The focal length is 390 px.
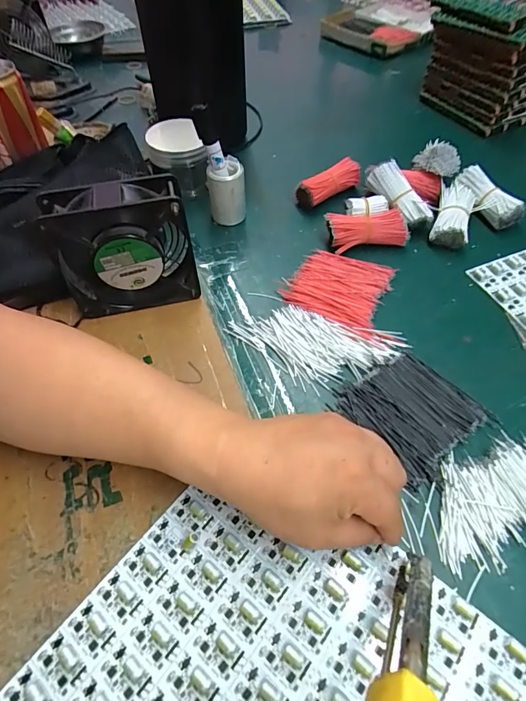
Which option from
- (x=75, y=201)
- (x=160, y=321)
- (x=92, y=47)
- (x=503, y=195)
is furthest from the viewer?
(x=92, y=47)

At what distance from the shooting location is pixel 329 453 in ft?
0.75

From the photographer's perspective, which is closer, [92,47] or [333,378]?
[333,378]

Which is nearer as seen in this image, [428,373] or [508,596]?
[508,596]

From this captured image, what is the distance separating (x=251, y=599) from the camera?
0.863 ft

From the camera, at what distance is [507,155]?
23.89 inches

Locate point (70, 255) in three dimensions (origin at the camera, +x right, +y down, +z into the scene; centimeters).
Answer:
(-17.4, -8.6, 35.8)

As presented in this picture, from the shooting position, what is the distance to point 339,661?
244mm

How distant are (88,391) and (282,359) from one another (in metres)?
0.18

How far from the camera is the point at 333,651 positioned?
247mm

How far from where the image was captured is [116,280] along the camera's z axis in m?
0.38

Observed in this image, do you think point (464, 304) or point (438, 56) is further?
point (438, 56)

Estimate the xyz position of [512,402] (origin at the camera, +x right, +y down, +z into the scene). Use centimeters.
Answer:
(22.0, 4.5, 34.8)

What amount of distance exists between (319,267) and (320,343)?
0.10 metres

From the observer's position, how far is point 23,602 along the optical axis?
0.871ft

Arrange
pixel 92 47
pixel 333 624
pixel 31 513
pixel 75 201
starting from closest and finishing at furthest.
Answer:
1. pixel 333 624
2. pixel 31 513
3. pixel 75 201
4. pixel 92 47

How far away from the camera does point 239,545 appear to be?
0.919 ft

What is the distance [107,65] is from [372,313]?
30.52 inches

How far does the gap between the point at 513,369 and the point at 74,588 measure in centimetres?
40.2

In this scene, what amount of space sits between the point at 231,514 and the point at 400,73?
89.6cm

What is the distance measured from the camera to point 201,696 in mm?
235

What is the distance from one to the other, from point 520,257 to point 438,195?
0.399 feet

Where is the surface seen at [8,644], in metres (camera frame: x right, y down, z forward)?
(-0.163, 0.188, 0.252)
